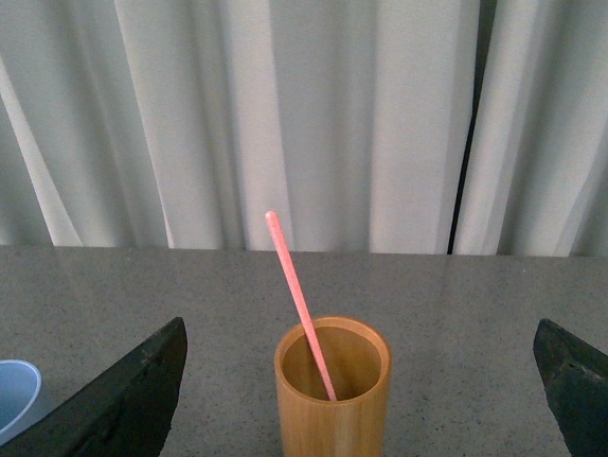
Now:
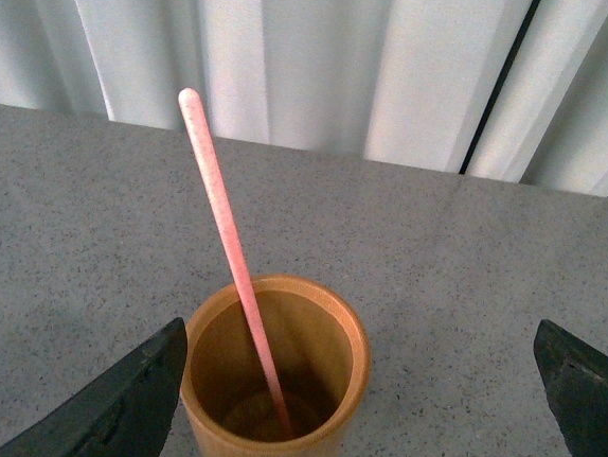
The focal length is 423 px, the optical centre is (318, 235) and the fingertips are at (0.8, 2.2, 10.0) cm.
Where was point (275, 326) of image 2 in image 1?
[327, 354]
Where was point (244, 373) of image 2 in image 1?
[310, 391]
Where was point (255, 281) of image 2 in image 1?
[314, 320]
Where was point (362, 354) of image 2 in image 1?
[387, 355]
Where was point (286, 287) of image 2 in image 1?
[332, 324]
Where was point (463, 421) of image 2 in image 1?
[476, 430]
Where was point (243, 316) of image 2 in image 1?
[307, 345]
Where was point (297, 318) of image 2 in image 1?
[340, 347]
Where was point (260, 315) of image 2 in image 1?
[318, 343]
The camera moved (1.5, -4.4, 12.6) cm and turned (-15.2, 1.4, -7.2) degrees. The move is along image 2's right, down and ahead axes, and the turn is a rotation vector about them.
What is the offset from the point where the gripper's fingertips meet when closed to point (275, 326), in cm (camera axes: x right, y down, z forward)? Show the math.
Match in image 1: (327, 354)
Lens distortion: small
With the camera's turn undone = (327, 354) rotated by (15.2, -1.4, 7.2) degrees = (309, 239)
Disparity in y = 239 − 326 = -87 px
Pixels from centre = 239 − 235 = 4 px
Depth = (focal length × move down − pixels from centre × move ahead) ÷ disparity = (423 × (-4.4) − 4 × 12.6) ÷ (-87) = (-1861.2 − 50.4) ÷ (-87) = -1911.6 ÷ (-87) = 22.0 cm
Right of the camera = (x − centre x) × depth ÷ focal length = (275 − 318) × 22.0 ÷ 423 = -2.2 cm
Down from the camera = (y − centre y) × depth ÷ focal length = (326 − 235) × 22.0 ÷ 423 = 4.7 cm
From the fingertips = (right, down, depth) − fingertips = (-2.2, 4.7, 22.0) − (0.8, 2.2, 10.0) = (-3.0, 2.5, 12.0) cm
Between the fingers? no
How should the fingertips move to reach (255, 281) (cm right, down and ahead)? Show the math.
Match in image 1: (314, 320)
Lens distortion: small
With the camera's turn undone = (314, 320) rotated by (15.2, -1.4, 7.2) degrees = (300, 205)
Disparity in y = 205 − 281 = -76 px
Pixels from centre = 205 − 235 = -30 px
Depth = (focal length × move down − pixels from centre × move ahead) ÷ disparity = (423 × (-4.4) − (-30) × 12.6) ÷ (-76) = (-1861.2 − (-378)) ÷ (-76) = -1483.2 ÷ (-76) = 19.5 cm
Right of the camera = (x − centre x) × depth ÷ focal length = (255 − 318) × 19.5 ÷ 423 = -2.9 cm
Down from the camera = (y − centre y) × depth ÷ focal length = (281 − 235) × 19.5 ÷ 423 = 2.1 cm
From the fingertips = (right, down, depth) − fingertips = (-2.9, 2.1, 19.5) − (0.8, 2.2, 10.0) = (-3.7, -0.1, 9.5) cm
Between the fingers? no
